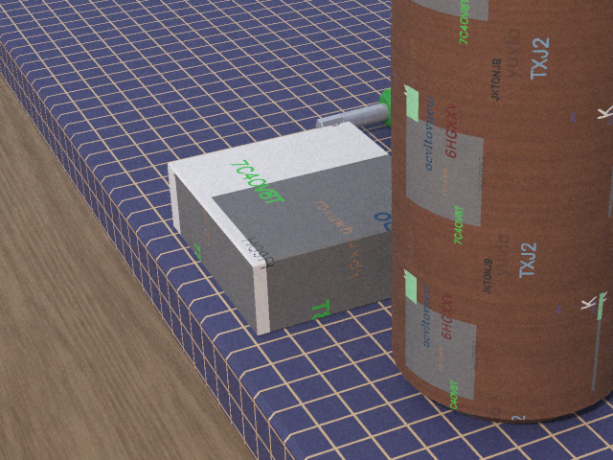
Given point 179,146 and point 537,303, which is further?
point 179,146

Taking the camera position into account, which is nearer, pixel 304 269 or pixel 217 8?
pixel 304 269

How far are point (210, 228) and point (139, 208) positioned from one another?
0.068m

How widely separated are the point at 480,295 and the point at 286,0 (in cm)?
38.2

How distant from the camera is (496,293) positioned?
0.339 m

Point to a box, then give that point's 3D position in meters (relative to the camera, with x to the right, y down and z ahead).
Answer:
(290, 223), at (-0.005, -0.002, 0.418)

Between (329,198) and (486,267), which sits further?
(329,198)

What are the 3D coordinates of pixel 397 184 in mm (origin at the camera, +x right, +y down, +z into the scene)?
(25, -13, 352)

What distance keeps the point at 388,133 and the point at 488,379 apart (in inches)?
8.03

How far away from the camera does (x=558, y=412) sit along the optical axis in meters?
0.359

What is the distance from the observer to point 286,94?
0.580m

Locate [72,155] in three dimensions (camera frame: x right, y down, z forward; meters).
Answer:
(-0.103, -0.033, 0.556)

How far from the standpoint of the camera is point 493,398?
0.356m

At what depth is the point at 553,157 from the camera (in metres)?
0.318

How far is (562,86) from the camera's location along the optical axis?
1.011ft

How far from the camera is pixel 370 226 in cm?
41.5

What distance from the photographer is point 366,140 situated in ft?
1.545

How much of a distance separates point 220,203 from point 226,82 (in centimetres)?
17.3
